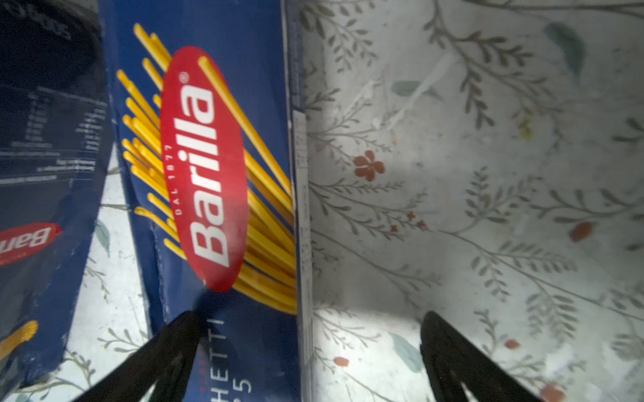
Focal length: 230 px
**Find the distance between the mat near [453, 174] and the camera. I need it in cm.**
I'd say 10.8 cm.

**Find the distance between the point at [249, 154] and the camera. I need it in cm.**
I'd say 8.1 cm.

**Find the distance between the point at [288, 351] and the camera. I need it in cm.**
I'd say 9.1 cm.

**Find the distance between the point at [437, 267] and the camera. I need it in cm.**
I'd say 11.3 cm.

